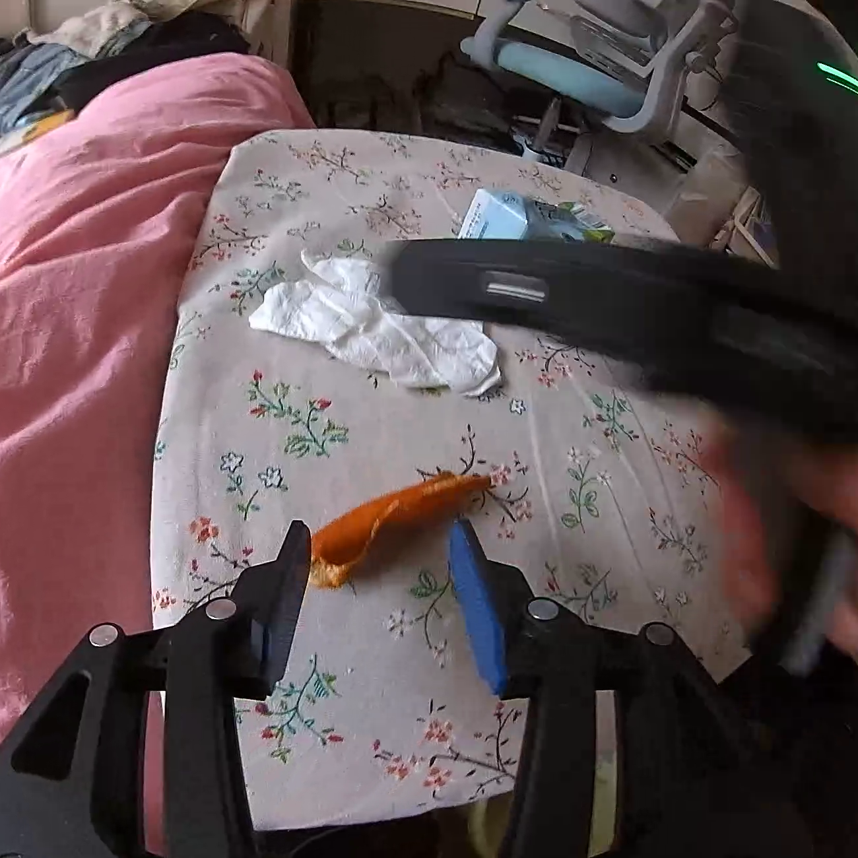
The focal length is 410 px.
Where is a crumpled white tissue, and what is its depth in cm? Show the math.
Location: (381, 324)
Opposite edges: (280, 282), (500, 368)
Span in the image = sqrt((500 - 280)^2 + (368 - 282)^2) = 236 px
Actual span: about 12.5 cm
Distance = focal length * actual span / span in the image = 410 * 12.5 / 236 = 21.7 cm
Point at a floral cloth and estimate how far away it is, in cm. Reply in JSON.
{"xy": [315, 423], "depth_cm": 17.8}
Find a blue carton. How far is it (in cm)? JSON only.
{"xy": [513, 215], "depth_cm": 19.1}
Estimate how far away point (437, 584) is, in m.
0.15
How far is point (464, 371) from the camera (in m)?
0.20
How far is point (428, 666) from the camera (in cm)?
13.4
